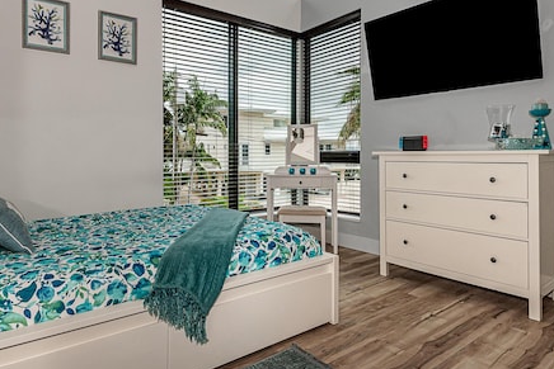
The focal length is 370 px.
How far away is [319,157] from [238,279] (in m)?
2.46

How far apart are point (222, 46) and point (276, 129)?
3.61 ft

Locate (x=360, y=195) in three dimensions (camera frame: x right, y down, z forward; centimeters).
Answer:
(81, 10, 381)

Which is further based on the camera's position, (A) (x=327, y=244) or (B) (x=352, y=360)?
(A) (x=327, y=244)

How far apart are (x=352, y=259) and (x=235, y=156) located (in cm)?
155

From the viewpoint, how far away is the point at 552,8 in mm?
2522

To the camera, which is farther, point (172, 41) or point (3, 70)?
point (172, 41)

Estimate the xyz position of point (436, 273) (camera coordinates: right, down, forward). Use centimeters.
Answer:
(109, 60, 273)

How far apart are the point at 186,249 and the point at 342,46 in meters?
3.11

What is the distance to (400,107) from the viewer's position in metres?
3.40

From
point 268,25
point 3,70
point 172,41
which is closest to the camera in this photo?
point 3,70

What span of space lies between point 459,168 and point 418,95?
37.7 inches

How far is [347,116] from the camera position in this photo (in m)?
3.93

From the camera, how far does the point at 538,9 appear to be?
253cm

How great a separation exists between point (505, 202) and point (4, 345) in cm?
258

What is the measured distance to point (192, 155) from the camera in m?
3.59

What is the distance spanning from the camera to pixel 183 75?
3493mm

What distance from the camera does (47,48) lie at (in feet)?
8.61

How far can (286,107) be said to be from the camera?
4331mm

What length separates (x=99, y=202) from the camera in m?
2.98

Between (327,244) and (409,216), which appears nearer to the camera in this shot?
(409,216)

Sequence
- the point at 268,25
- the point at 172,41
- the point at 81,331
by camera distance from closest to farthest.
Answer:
1. the point at 81,331
2. the point at 172,41
3. the point at 268,25

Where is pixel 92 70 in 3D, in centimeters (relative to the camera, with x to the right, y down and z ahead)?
(-152, -94, 286)
